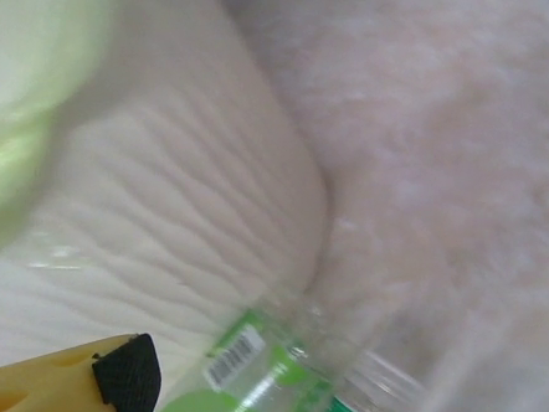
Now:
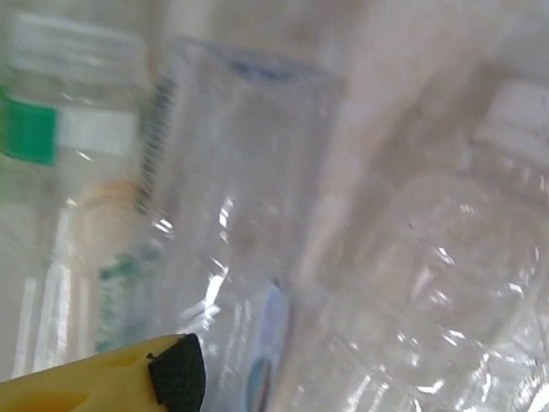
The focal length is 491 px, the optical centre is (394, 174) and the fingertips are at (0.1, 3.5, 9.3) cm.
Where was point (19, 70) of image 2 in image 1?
[351, 383]
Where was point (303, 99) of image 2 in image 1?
out of view
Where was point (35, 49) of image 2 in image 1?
[366, 375]
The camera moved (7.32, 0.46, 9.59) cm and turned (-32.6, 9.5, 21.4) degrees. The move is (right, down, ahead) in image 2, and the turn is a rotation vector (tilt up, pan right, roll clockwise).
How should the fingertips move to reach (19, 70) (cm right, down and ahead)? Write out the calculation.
Same point in image 1: (351, 383)
Lens distortion: small
Corrected for the turn = (351, 383) rotated by (32.6, -9.5, -21.4) degrees = (298, 115)
Disparity in x = 298 - 19 = 279 px
Pixels from centre = 298 - 394 = -96 px
Depth = (focal length * move right - pixels from centre * move ahead) / disparity = (491 * 7.32 - (-96) * 9.59) / 279 = (3594.12 - (-920.64)) / 279 = 4514.76 / 279 = 16.2 cm
Right of the camera ≈ -12.6 cm
Down from the camera ≈ -3.5 cm
Offset = (right, down, depth) - fingertips = (-12.6, -3.5, 16.2) - (0.1, 3.5, 9.3) = (-12.7, -7.0, 6.9) cm
Would the fingertips close on that exact spot? no
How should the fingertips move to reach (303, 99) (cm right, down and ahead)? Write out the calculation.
Same point in image 1: out of view, so can't triangulate
Depth ≈ 18.4 cm
Right of the camera = (x - centre x) * depth / focal length = (303 - 394) * 18.4 / 491 = -3.4 cm
Down from the camera = (y - centre y) * depth / focal length = (99 - 174) * 18.4 / 491 = -2.8 cm
Offset = (right, down, depth) - fingertips = (-3.4, -2.8, 18.4) - (0.1, 3.5, 9.3) = (-3.5, -6.3, 9.1) cm
Would the fingertips close on that exact spot? no
